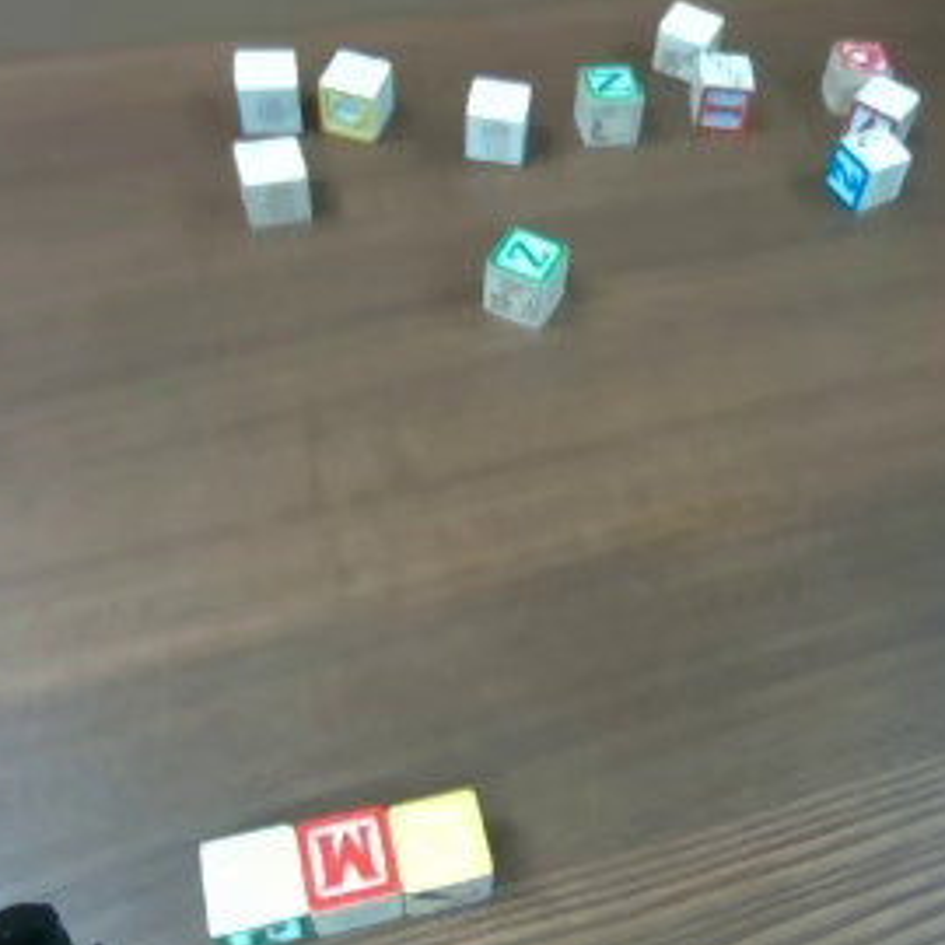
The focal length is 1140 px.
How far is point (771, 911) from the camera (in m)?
0.407
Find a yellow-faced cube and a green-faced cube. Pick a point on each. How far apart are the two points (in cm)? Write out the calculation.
Yellow-faced cube: pixel (439, 838), depth ≈ 37.4 cm
Green-faced cube: pixel (526, 278), depth ≈ 51.6 cm
Difference in the image plane ≈ 22.0 cm
Depth difference = 51.6 - 37.4 = 14.2 cm
Straight-line distance = √(difference in the image plane² + depth difference²) = √(22.0² + 14.2²) = 26.2 cm
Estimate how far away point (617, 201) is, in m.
0.589
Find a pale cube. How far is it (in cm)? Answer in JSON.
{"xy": [687, 36], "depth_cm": 62.9}
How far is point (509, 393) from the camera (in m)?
0.512
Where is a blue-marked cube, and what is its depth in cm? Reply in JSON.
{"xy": [866, 173], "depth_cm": 59.6}
